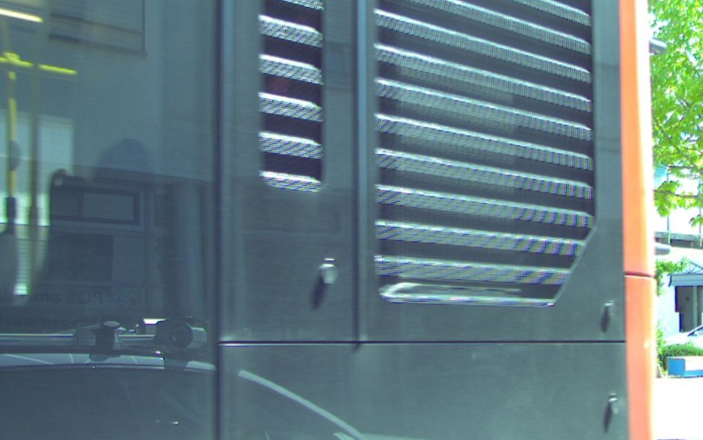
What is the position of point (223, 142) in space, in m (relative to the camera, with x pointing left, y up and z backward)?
(0.38, 0.22, -2.18)

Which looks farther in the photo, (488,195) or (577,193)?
(577,193)

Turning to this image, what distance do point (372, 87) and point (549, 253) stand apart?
823 mm

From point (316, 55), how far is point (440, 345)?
75 cm

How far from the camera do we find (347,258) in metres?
1.67

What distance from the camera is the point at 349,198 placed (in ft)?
5.62

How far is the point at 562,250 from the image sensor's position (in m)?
2.32

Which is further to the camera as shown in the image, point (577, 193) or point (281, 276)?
point (577, 193)

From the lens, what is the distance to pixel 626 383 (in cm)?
214

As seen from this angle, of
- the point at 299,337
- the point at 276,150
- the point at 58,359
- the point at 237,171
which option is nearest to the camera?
the point at 299,337

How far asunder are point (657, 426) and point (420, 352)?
971 cm

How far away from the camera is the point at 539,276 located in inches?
87.8

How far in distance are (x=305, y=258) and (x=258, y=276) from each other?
0.13m

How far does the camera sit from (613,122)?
8.20ft

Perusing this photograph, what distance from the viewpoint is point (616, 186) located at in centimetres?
245

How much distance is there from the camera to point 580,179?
2.32 metres

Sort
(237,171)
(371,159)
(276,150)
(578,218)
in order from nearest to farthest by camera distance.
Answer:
(371,159)
(276,150)
(237,171)
(578,218)

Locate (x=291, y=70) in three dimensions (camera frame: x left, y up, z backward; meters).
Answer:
(0.15, 0.36, -1.90)

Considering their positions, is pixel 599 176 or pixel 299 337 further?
pixel 599 176

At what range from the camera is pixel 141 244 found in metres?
2.38

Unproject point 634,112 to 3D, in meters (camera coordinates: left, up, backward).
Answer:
(-0.91, 0.32, -2.52)

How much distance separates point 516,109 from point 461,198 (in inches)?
16.5

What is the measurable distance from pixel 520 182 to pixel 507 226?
139 mm
